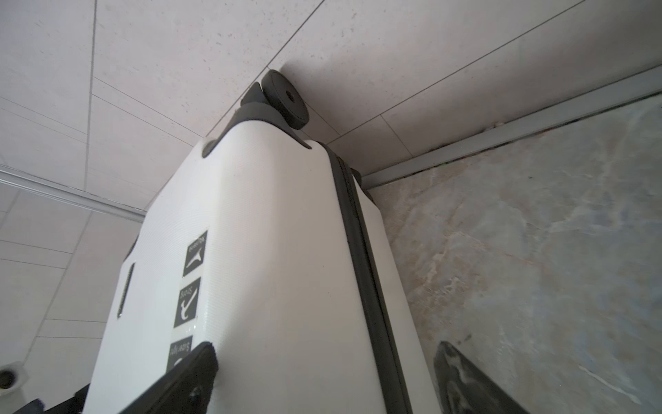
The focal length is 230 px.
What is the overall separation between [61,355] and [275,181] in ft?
2.65

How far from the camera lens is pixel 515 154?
22.7 cm

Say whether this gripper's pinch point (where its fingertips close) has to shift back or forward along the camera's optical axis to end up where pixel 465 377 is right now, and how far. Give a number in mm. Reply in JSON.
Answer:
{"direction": "back", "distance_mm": 23}

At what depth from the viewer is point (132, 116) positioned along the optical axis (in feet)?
1.09

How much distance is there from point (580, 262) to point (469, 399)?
7.44 inches

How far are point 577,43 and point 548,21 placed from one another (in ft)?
0.12

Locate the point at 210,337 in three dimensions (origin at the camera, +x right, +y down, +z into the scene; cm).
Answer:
(-5.0, 4.9, 10.8)

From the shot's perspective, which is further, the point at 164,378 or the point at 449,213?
the point at 449,213

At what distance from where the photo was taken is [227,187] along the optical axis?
0.491 feet

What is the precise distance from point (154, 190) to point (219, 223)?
1.806 ft

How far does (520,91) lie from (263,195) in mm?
268

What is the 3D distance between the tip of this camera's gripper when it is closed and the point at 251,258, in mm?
57

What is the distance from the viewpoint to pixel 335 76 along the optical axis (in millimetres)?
241

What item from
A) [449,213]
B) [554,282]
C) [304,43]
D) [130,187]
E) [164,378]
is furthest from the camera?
[130,187]

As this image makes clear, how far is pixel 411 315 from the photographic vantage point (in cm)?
25.0

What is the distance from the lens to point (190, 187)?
0.21 meters

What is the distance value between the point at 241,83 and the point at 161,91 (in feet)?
0.35

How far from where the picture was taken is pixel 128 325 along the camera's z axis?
22.2cm

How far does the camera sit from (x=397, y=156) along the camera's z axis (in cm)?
33.7

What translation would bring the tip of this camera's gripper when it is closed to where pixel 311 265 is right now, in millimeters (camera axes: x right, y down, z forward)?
(-3, -26, 50)

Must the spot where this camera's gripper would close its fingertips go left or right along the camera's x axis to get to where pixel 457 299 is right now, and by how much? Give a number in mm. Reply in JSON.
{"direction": "right", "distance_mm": 136}

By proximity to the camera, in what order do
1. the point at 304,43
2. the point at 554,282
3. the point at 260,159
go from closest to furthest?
the point at 260,159 < the point at 554,282 < the point at 304,43

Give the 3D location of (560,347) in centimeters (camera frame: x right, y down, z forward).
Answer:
(17.8, 8.5, 17.1)

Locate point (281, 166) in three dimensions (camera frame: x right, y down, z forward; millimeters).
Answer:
(-26, -37, 165)

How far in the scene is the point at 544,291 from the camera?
185 mm

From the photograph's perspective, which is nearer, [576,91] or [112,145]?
[576,91]

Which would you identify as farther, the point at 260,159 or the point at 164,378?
the point at 260,159
